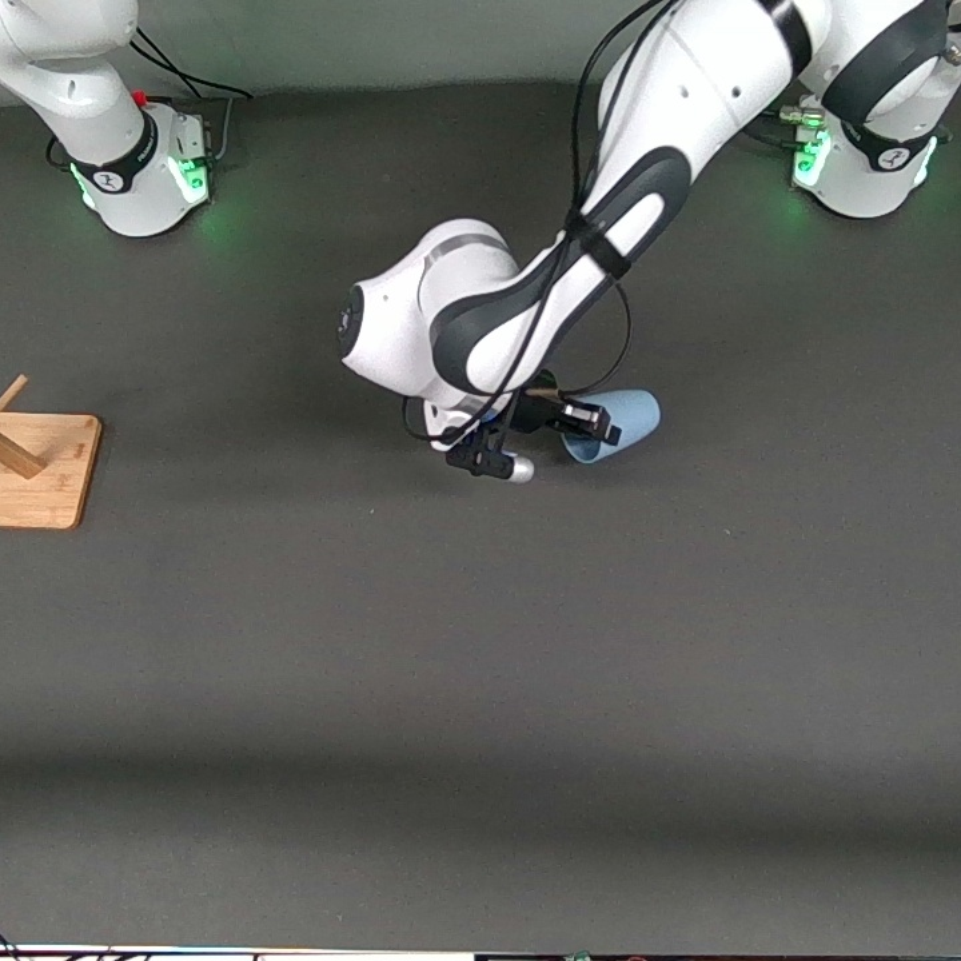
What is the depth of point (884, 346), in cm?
115.7
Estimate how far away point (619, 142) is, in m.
0.68
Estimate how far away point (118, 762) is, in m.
1.00
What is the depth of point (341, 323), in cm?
80.4
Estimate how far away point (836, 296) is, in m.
1.18
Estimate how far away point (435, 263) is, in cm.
75.6
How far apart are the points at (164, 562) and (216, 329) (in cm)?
33.6
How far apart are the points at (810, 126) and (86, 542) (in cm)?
115.1
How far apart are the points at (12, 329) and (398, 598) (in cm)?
68.0
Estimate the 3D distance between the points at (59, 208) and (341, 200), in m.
0.42
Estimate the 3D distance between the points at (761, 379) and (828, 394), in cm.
8.6
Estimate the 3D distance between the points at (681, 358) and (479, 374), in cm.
52.2
